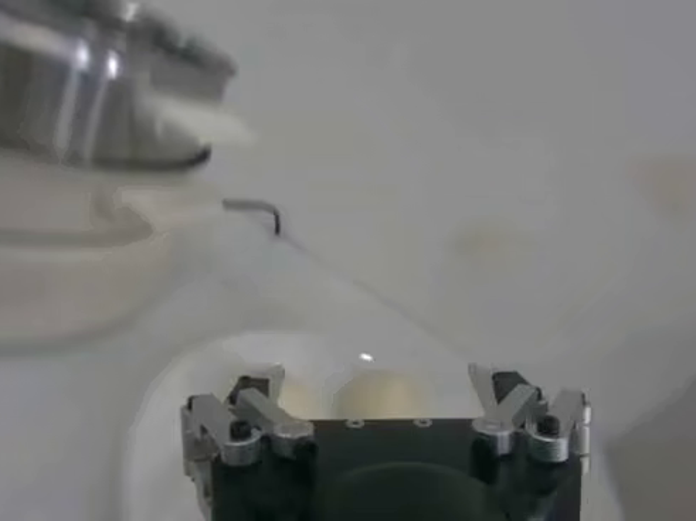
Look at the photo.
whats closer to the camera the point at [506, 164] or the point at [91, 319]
point at [91, 319]
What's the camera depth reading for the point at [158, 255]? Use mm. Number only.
425
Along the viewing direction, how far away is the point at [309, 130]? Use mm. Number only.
654
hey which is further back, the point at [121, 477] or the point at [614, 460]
point at [614, 460]
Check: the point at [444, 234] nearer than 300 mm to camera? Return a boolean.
False
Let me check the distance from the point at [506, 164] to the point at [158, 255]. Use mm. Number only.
400
